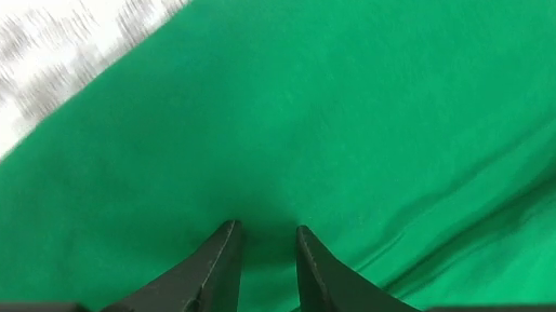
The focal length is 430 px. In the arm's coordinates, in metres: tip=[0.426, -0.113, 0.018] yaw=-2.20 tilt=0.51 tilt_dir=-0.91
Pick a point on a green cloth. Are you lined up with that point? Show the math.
Green cloth: at (397, 85)
Going straight down, the gripper lands at: (265, 232)
Gap right in the picture ≈ 0.042 m
Gap up in the picture ≈ 0.051 m
Picture right, in the arm's axes = (cos(yaw), sin(yaw)) = (cos(-2.20), sin(-2.20)) = (-0.589, -0.808)
Picture up, in the arm's axes = (-sin(yaw), cos(yaw)) = (0.808, -0.589)
Move = gap right * picture right + gap up * picture up = 0.042 * (-0.589, -0.808) + 0.051 * (0.808, -0.589) = (0.016, -0.064) m
Goal = tip + move = (0.426, -0.113) + (0.016, -0.064) = (0.442, -0.177) m
Length of the move = sqrt(0.016^2 + (-0.064)^2) = 0.066 m
Lined up (within 0.02 m)? 0.066 >= 0.02, so no
